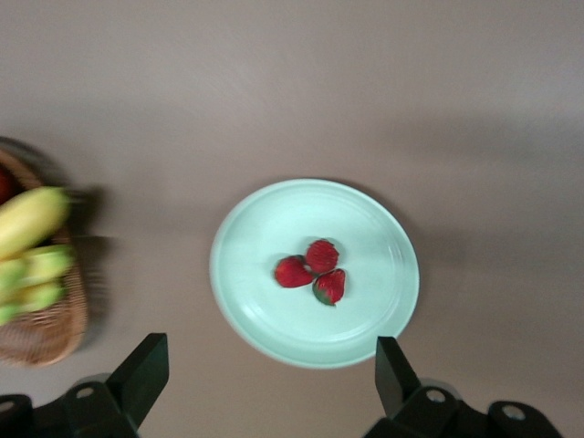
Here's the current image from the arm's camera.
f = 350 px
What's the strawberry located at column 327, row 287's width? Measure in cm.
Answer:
Around 2.9 cm.
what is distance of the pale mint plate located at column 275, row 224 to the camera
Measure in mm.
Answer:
Around 349 mm.
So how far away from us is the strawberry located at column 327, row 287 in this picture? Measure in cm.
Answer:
Around 33.7 cm.
